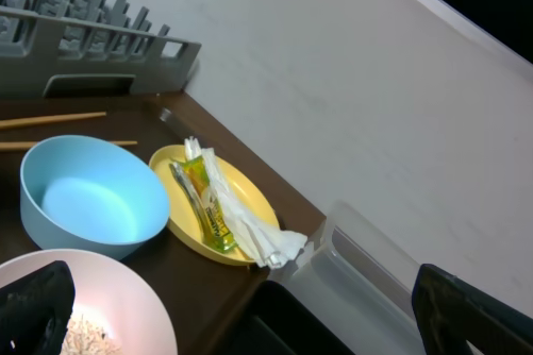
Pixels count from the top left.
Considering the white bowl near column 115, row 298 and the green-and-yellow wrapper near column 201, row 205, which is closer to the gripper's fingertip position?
The white bowl.
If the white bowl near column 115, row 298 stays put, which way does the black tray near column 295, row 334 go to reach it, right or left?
Left.
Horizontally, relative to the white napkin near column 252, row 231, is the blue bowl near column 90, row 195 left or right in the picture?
Left.
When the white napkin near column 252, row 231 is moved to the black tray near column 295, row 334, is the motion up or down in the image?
Down.
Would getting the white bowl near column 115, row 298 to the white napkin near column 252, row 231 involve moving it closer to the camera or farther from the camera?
Farther.
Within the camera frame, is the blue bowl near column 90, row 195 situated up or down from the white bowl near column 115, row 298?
Up.
